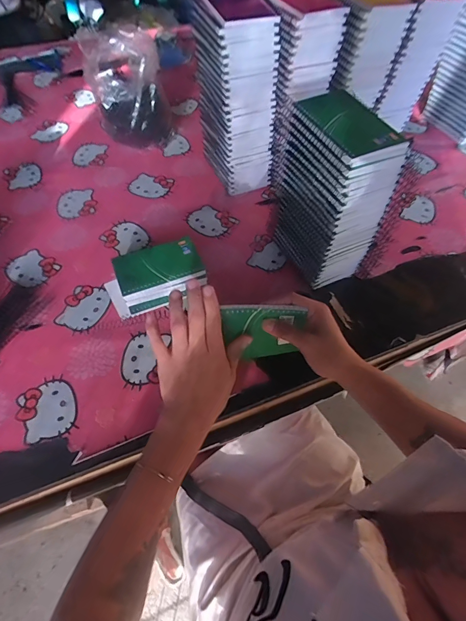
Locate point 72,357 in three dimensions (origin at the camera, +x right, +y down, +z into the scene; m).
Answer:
(-0.231, 0.067, 0.510)

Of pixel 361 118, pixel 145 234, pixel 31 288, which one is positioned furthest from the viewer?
pixel 145 234

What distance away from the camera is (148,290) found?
0.55m

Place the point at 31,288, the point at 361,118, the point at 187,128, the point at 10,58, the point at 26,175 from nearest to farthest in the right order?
the point at 361,118 < the point at 31,288 < the point at 26,175 < the point at 187,128 < the point at 10,58

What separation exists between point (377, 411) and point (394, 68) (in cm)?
59.3

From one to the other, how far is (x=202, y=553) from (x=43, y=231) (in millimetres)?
605

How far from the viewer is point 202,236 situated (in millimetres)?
648

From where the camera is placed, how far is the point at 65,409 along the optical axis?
469 millimetres

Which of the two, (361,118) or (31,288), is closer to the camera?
(361,118)

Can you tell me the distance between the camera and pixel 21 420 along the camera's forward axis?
0.46m

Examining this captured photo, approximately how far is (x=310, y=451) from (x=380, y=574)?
0.39 m

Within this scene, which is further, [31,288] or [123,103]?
[123,103]

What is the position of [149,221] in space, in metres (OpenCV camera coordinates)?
(-0.157, -0.168, 0.666)

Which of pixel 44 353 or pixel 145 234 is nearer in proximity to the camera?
pixel 44 353

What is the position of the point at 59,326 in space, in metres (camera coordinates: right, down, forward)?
(-0.265, 0.024, 0.541)

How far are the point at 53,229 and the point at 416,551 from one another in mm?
694

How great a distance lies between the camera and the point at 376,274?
2.084 ft

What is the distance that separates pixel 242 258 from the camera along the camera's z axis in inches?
24.37

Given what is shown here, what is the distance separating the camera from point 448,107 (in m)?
0.84

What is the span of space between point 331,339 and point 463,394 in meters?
1.38

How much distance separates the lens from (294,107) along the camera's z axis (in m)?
0.46

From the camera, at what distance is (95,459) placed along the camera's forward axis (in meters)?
0.44

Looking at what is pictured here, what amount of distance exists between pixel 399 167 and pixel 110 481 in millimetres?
540
